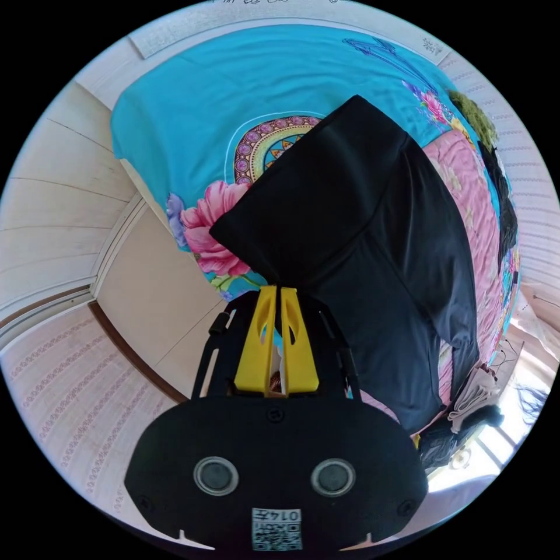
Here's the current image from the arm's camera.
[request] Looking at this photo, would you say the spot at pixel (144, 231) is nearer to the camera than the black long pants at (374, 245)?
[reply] no
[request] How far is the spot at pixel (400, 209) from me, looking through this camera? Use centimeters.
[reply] 18.7
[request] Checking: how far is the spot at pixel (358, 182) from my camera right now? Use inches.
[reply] 6.8
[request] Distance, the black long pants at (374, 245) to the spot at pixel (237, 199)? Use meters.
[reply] 0.188
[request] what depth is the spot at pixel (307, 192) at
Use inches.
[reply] 7.1
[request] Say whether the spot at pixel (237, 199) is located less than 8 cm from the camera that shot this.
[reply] no
